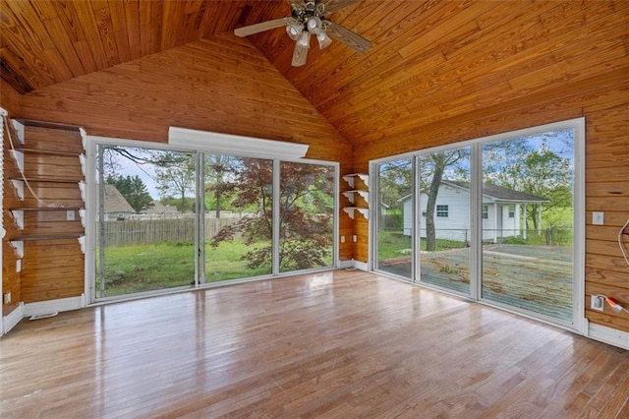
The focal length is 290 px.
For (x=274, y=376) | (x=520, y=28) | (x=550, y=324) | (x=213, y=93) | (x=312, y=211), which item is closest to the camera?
(x=274, y=376)

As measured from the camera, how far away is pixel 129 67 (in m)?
3.73

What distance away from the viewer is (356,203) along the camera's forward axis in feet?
19.0

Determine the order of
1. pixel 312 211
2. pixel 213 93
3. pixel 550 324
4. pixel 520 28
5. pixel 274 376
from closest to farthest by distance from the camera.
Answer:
pixel 274 376 < pixel 520 28 < pixel 550 324 < pixel 213 93 < pixel 312 211

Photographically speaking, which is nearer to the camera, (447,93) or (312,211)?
(447,93)

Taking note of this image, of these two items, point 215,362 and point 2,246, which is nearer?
point 215,362

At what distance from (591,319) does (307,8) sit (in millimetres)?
3789

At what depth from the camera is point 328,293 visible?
4.11 metres

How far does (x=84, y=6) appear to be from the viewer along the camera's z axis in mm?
2312

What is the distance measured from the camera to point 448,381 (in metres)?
2.10

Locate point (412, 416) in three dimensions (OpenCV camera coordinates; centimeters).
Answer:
(60, 126, 176)

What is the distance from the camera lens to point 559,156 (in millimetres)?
3096

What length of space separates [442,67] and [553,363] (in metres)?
3.04

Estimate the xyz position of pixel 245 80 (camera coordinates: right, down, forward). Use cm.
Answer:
(-109, -203, 454)

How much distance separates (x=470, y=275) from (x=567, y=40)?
2718mm

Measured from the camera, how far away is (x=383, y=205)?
5.33m

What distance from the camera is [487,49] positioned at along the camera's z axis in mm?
2877

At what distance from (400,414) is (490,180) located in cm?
305

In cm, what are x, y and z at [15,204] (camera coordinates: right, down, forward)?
(-322, -6, 311)

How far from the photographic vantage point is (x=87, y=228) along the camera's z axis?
11.6ft

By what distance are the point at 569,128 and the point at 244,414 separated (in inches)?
153

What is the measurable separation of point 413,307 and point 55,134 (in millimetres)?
4736

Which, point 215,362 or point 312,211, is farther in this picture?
point 312,211
